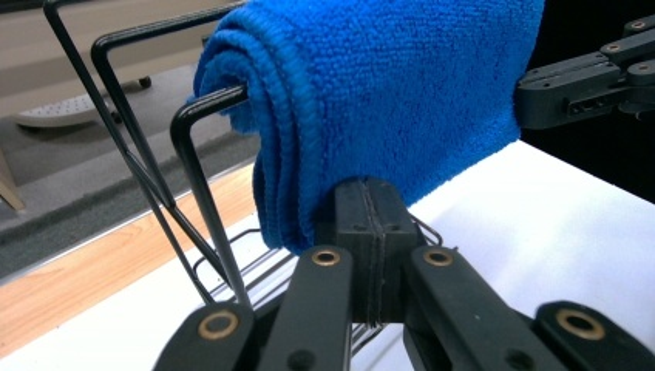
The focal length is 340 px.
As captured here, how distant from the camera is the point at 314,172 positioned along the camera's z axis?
0.362 feet

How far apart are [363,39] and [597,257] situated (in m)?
0.408

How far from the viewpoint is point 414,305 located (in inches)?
2.89

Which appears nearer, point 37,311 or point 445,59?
point 445,59

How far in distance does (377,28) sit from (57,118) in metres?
1.740

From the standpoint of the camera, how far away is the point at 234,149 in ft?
4.820

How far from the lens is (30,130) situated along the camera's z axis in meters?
1.493

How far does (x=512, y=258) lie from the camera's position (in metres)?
0.364

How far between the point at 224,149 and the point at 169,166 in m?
0.236

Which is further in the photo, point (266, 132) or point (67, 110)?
point (67, 110)

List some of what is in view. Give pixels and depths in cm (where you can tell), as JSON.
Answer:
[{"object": "rack wire", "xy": [195, 176]}, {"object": "towel", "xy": [386, 101], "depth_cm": 11.8}]

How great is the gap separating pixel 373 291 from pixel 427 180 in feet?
0.295

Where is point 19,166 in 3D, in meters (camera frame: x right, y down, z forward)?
(-1.230, -0.078, 1.325)

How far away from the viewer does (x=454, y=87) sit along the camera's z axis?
0.457 feet

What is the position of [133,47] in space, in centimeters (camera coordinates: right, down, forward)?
(-67.3, -48.0, 115.2)

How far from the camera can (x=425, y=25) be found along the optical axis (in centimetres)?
11.9

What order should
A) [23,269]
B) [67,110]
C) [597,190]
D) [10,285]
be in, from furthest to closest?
[67,110] > [23,269] > [597,190] > [10,285]

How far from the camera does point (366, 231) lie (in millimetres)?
78
